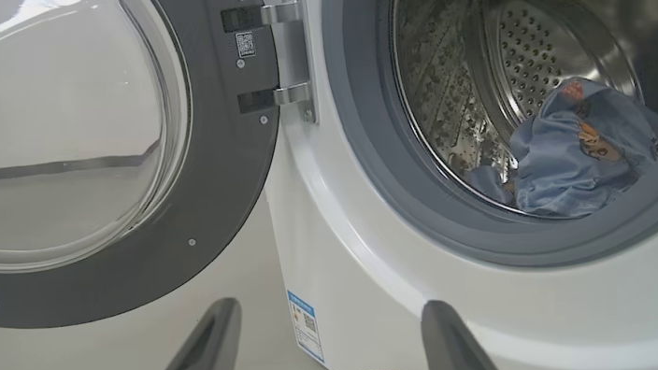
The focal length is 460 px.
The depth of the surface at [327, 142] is 20.6 inches.
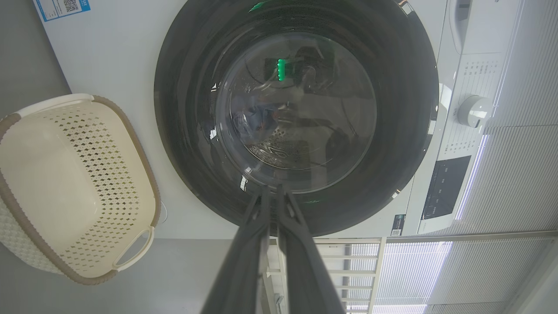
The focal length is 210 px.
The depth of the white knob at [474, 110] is 16.0 inches.
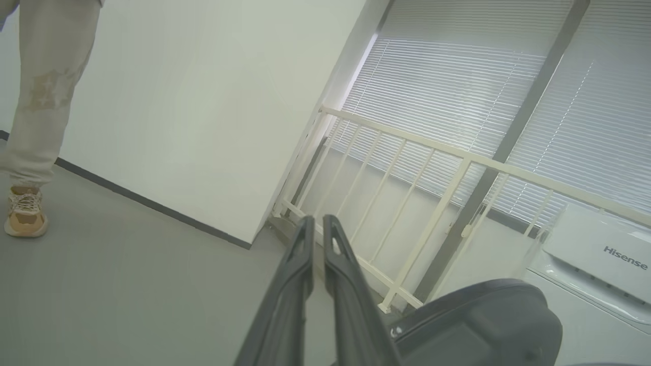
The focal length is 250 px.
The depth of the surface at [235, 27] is 48.3 inches.
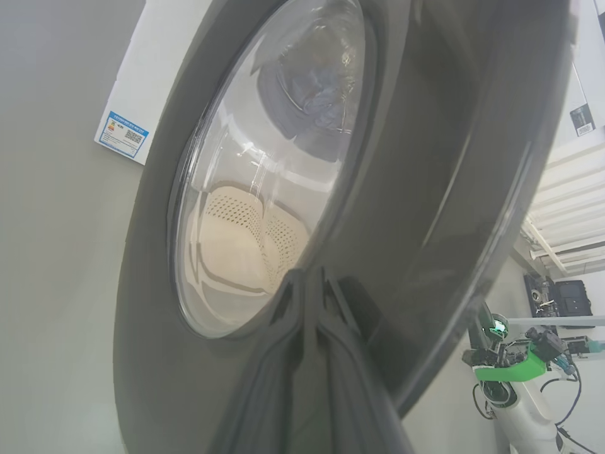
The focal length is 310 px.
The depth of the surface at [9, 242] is 20.4 inches.
